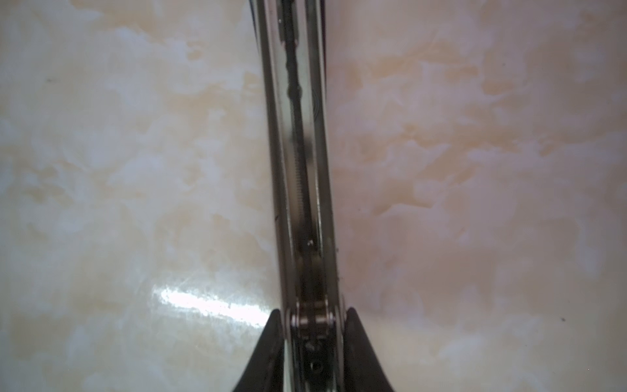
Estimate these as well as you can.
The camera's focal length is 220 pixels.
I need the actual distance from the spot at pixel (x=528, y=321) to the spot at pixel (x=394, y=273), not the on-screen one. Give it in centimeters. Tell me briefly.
The spot at pixel (x=528, y=321) and the spot at pixel (x=394, y=273) are 7.2 centimeters apart.
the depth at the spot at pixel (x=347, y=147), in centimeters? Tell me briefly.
From the viewpoint of this photo, the spot at pixel (x=347, y=147) is 10.2 centimeters away.
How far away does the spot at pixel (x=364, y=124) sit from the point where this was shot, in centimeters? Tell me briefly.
The spot at pixel (x=364, y=124) lies at roughly 10.1 centimeters from the camera.
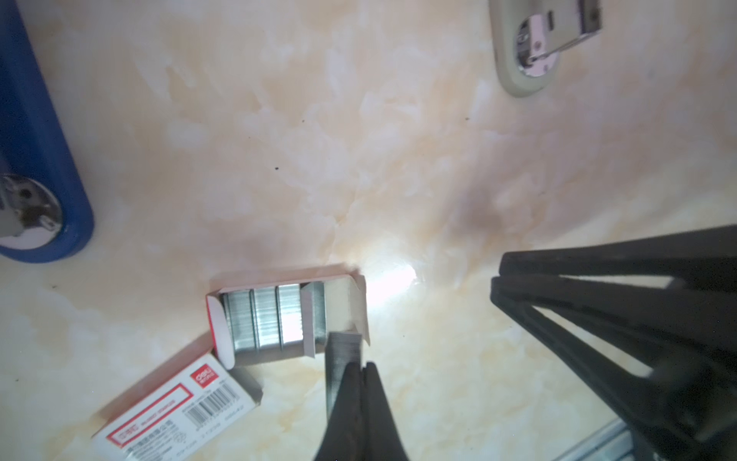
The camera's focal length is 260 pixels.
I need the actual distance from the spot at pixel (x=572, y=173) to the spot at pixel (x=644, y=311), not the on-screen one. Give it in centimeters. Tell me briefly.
The spot at pixel (x=572, y=173) and the spot at pixel (x=644, y=311) are 11.9 centimeters apart.
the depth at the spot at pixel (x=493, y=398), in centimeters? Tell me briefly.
From the viewpoint of this photo, the spot at pixel (x=493, y=398) is 19.2 centimeters away.
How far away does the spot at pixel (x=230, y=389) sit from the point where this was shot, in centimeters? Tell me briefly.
The spot at pixel (x=230, y=389) lies at roughly 13.5 centimeters from the camera.
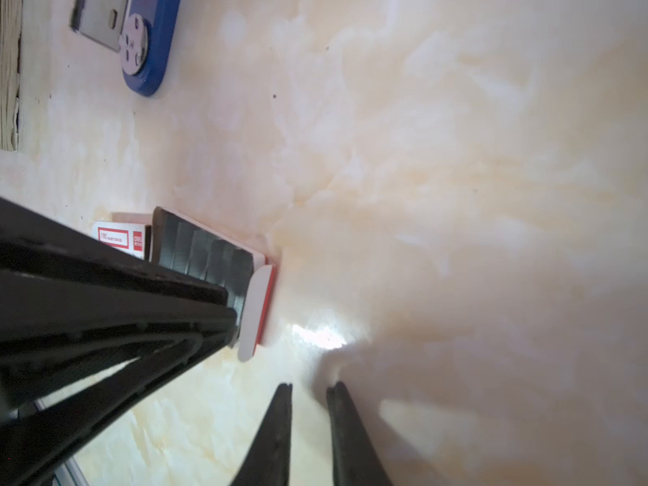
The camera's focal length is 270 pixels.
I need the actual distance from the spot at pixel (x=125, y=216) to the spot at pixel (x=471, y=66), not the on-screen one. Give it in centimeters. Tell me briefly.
The spot at pixel (x=125, y=216) and the spot at pixel (x=471, y=66) are 19.7 centimeters apart.
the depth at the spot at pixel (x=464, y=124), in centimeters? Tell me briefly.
From the viewpoint of this photo, the spot at pixel (x=464, y=124) is 7.6 centimeters away.
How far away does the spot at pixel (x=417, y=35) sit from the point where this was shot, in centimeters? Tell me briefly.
The spot at pixel (x=417, y=35) lies at roughly 8.2 centimeters from the camera.
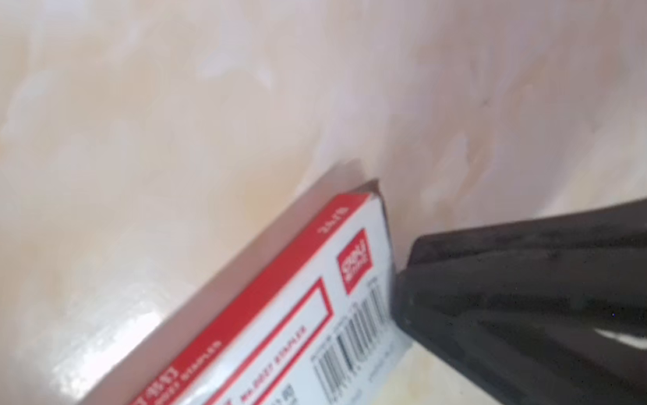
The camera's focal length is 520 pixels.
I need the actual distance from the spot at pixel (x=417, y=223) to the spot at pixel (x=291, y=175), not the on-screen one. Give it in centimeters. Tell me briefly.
The spot at pixel (x=417, y=223) and the spot at pixel (x=291, y=175) are 4.7 centimeters apart.
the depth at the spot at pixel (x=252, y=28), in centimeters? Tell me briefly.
From the viewpoint of this photo, the spot at pixel (x=252, y=28) is 10.0 centimeters away.
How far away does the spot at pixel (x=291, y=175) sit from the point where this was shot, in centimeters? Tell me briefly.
The spot at pixel (x=291, y=175) lies at roughly 11.1 centimeters from the camera.
